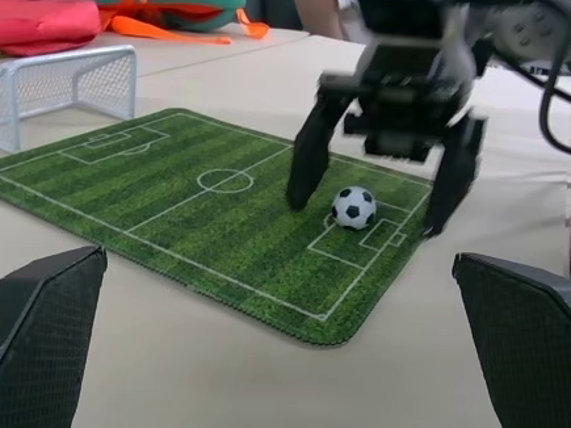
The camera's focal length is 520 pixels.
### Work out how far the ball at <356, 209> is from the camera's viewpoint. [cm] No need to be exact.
The depth is 27 centimetres.

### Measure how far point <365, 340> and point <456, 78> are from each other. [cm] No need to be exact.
That's roughly 16 centimetres.

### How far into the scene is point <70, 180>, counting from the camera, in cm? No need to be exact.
Roughly 28 centimetres from the viewpoint.

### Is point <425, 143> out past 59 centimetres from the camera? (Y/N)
N

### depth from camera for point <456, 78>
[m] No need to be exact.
Around 0.28 metres.

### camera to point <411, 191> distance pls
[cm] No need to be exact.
Point <411, 191> sits about 33 centimetres away.

